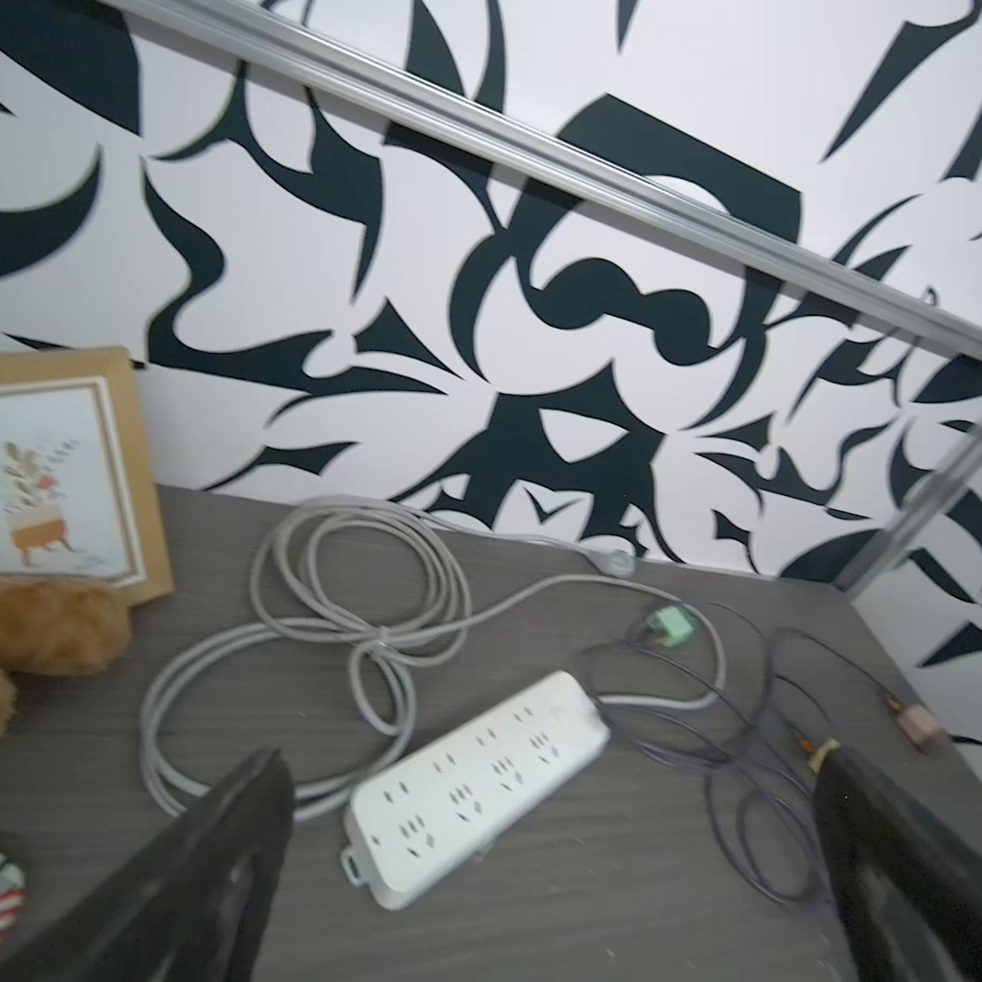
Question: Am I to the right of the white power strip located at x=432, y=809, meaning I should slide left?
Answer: yes

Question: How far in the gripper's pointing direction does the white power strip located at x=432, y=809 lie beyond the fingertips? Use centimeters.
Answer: 18.5

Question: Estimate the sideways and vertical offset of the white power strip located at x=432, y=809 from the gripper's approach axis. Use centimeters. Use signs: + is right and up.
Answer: [-7.8, -28.9]

